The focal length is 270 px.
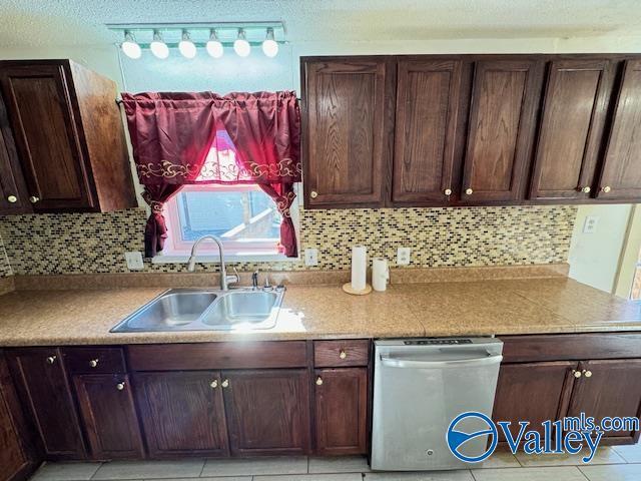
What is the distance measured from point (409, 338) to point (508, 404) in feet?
2.27

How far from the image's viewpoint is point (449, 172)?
1474 millimetres

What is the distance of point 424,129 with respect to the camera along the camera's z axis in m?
1.42

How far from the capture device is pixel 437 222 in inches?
71.5

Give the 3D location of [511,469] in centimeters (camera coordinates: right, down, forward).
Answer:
(106, 127, 152)

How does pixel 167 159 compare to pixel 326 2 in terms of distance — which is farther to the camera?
pixel 167 159

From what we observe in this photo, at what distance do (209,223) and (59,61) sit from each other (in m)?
1.07

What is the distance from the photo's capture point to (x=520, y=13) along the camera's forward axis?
52.4 inches

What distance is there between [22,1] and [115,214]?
1.05 m

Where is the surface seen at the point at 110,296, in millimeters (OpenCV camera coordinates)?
(-1317, 349, 1726)

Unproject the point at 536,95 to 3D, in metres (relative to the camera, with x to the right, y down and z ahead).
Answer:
(1.09, -0.73, 1.39)

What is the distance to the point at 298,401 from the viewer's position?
4.67 ft

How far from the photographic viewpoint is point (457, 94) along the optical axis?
1.38 metres

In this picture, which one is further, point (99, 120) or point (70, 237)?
point (70, 237)

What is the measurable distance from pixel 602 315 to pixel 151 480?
2.52 m

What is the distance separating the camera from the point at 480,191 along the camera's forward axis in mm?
1507

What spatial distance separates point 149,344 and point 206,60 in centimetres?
159

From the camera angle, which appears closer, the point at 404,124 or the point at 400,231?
the point at 404,124

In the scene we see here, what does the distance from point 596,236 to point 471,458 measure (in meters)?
1.65

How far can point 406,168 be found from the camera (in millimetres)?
1466

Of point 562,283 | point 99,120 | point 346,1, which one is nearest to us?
point 346,1

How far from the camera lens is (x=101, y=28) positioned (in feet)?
4.64

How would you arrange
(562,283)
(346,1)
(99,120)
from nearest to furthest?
(346,1)
(99,120)
(562,283)
